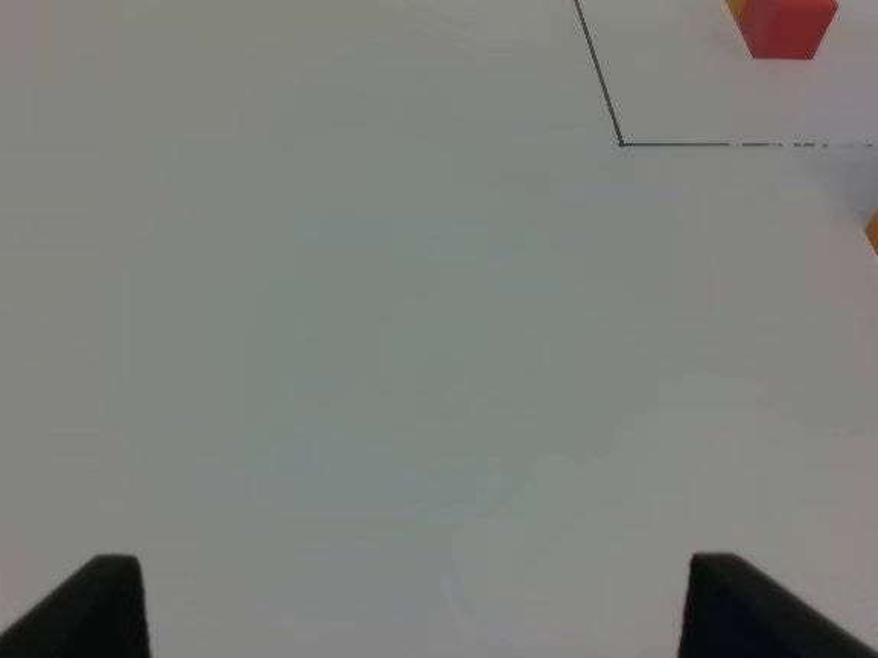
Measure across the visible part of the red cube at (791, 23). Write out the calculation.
Actual size ≈ 5.6 cm
Edges: (740, 23), (830, 23)
Apparent size = 830 - 740 = 90 px
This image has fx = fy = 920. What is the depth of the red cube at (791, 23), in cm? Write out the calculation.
Depth = focal length · actual size / apparent size = 920 · 5.6 / 90 = 57.2 cm
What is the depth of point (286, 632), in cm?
34.5
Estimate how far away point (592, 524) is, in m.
0.38
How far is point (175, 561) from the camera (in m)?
0.36
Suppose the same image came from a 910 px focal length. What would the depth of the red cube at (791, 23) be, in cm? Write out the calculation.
Depth = focal length · actual size / apparent size = 910 · 5.6 / 90 = 56.6 cm
